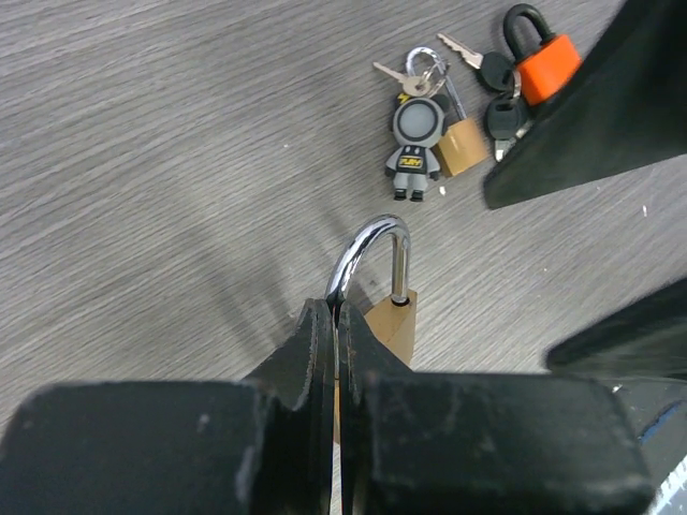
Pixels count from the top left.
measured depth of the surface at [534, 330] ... 11 in
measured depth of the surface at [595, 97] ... 5 in
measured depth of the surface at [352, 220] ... 9 in
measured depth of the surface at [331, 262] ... 9 in
